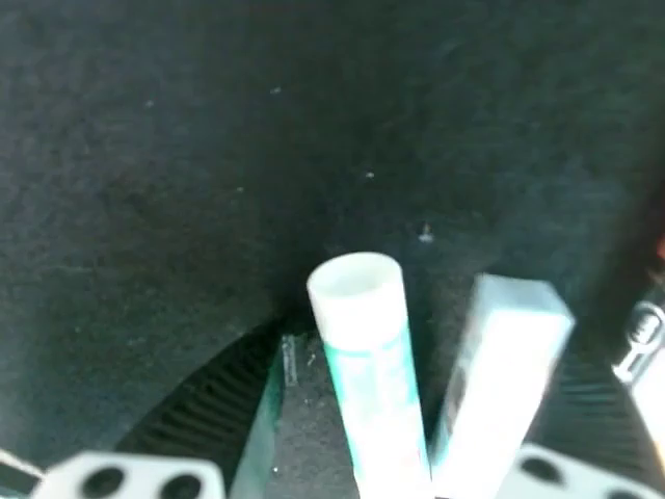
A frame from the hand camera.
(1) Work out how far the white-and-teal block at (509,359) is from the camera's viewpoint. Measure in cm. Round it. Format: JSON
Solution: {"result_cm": 10}
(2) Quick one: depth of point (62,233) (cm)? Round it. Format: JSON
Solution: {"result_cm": 11}
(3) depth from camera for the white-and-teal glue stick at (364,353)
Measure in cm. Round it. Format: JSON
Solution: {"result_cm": 9}
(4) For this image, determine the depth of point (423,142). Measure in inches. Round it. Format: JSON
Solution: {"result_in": 4}
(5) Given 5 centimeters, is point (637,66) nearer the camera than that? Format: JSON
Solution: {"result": false}
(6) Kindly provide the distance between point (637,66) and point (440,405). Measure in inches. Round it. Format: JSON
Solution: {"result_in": 4}
